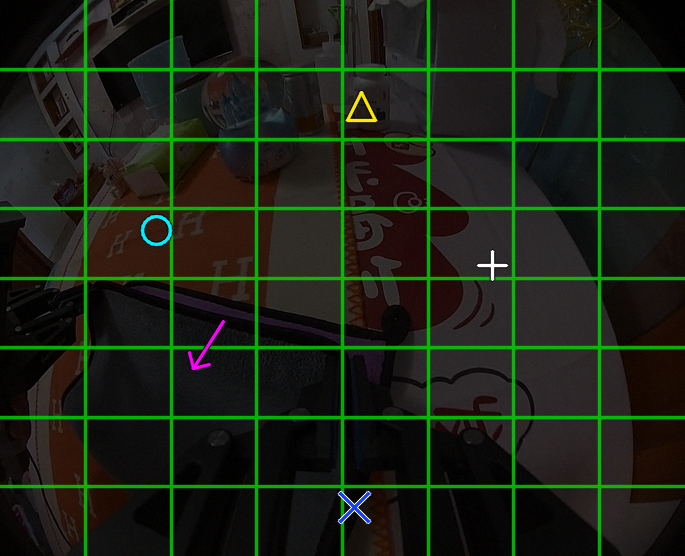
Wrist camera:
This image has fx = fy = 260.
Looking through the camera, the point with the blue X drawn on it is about 119 millimeters away.
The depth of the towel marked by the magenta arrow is 168 millimeters.
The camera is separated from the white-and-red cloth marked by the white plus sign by 205 millimeters.
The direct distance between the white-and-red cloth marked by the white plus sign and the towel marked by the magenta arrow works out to 261 millimeters.
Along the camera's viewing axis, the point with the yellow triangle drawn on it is 298 millimeters out.
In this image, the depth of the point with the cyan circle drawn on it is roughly 271 millimeters.
